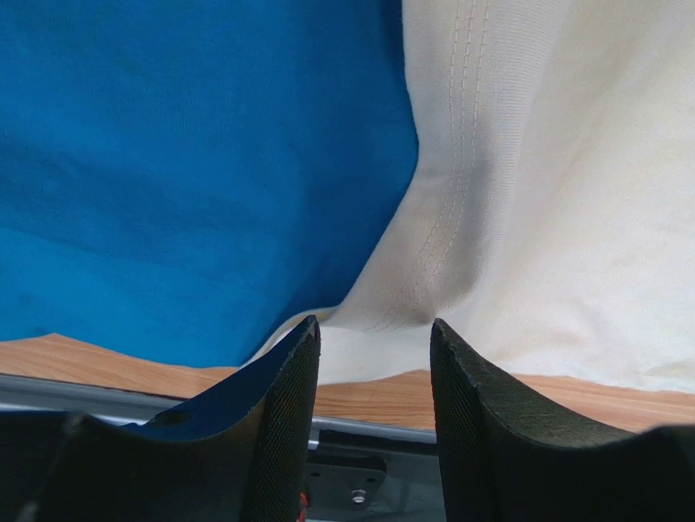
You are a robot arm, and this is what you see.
Project the fingertip-to-blue cloth at x=124, y=163 vector onto the approach axis: how long is it in m? Digits only.
0.039

Is the blue cloth at x=124, y=163 positioned to the left or right of the gripper in this frame?
left

